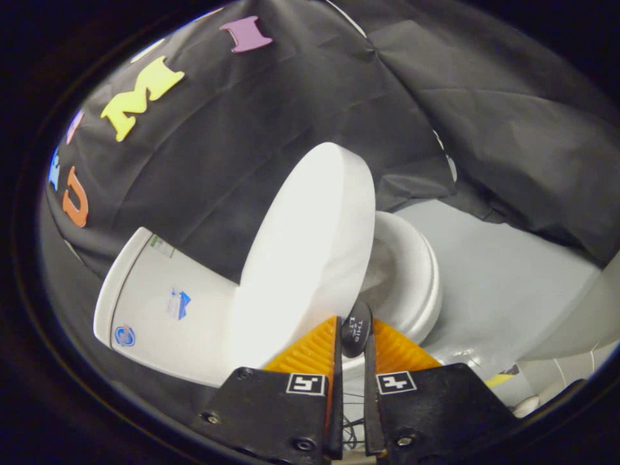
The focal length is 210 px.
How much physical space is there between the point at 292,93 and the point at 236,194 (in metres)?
0.49

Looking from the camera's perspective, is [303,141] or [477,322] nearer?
[477,322]

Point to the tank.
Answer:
(158, 301)

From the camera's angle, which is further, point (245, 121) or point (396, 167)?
point (396, 167)

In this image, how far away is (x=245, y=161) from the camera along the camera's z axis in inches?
28.24

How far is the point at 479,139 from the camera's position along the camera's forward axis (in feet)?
1.21

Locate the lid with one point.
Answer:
(309,258)

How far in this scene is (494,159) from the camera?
35.7cm

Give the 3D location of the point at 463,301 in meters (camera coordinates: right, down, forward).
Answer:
(0.324, 0.175, 0.336)

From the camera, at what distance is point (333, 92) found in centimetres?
56.7

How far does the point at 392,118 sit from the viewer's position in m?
0.60

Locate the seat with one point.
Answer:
(413,285)

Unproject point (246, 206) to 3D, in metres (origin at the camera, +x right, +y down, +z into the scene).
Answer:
(-0.270, -0.124, 0.841)

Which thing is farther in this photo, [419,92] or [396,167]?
[396,167]

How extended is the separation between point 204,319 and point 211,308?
0.05m

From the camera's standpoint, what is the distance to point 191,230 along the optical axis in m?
0.84

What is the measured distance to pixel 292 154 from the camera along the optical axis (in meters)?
0.74

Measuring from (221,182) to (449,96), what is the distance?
0.84 m

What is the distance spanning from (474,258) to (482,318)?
0.18 m

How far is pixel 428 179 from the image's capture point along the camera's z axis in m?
0.71
